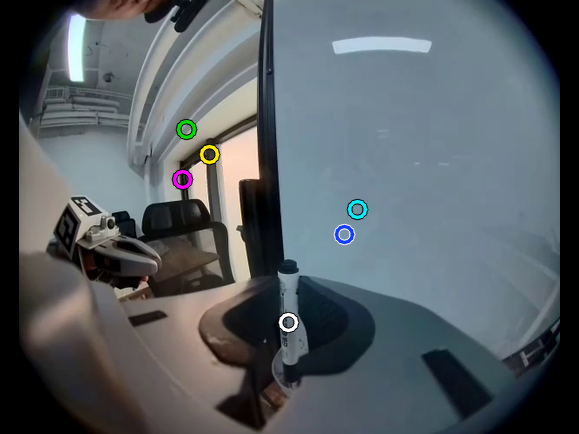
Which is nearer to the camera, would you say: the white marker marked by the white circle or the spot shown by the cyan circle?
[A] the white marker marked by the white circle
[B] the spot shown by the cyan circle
B
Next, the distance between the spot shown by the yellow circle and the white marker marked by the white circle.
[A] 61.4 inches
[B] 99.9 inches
A
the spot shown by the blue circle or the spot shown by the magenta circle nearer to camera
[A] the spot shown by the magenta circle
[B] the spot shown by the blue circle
B
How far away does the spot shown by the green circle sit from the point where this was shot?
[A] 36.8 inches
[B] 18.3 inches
A
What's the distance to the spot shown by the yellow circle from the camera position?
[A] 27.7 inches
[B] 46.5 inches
B
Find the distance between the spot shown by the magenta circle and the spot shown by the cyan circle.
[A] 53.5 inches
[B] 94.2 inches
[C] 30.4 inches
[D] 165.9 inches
B
